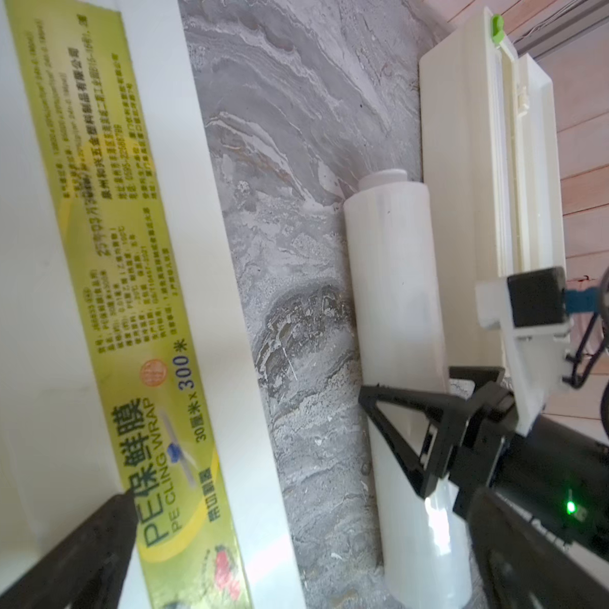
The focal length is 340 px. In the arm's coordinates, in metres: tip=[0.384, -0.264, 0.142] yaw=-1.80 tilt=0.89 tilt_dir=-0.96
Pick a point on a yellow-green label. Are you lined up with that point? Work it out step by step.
Yellow-green label: at (70, 41)
Where the gripper would land if lowered straight down: (238, 474)
Offset right in the image ~ -0.060 m
Offset up in the image ~ 0.121 m
Image right, in the arm's axes = (cos(yaw), sin(yaw)) = (cos(-1.80), sin(-1.80)) = (-0.227, -0.974)
Image up, in the arm's axes = (-sin(yaw), cos(yaw)) = (0.974, -0.227)
Move = offset right * image right + offset up * image up = -0.060 * (-0.227, -0.974) + 0.121 * (0.974, -0.227) = (0.131, 0.031) m
Goal = tip + move = (0.384, -0.264) + (0.131, 0.031) = (0.515, -0.233) m
Length of the move = sqrt(0.131**2 + 0.031**2) = 0.135 m
Lined up (within 0.02 m)? 0.135 >= 0.02, so no
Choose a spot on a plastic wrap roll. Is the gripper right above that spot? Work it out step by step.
Plastic wrap roll: at (388, 212)
Where the gripper would land if lowered straight down: (238, 474)
Offset right in the image ~ 0.142 m
Offset up in the image ~ 0.142 m
Image right, in the arm's axes = (cos(yaw), sin(yaw)) = (cos(-1.80), sin(-1.80)) = (-0.227, -0.974)
Image up, in the arm's axes = (-sin(yaw), cos(yaw)) = (0.974, -0.227)
Move = offset right * image right + offset up * image up = 0.142 * (-0.227, -0.974) + 0.142 * (0.974, -0.227) = (0.106, -0.171) m
Goal = tip + move = (0.384, -0.264) + (0.106, -0.171) = (0.490, -0.435) m
Length of the move = sqrt(0.106**2 + (-0.171)**2) = 0.201 m
Lined up (within 0.02 m)? 0.201 >= 0.02, so no
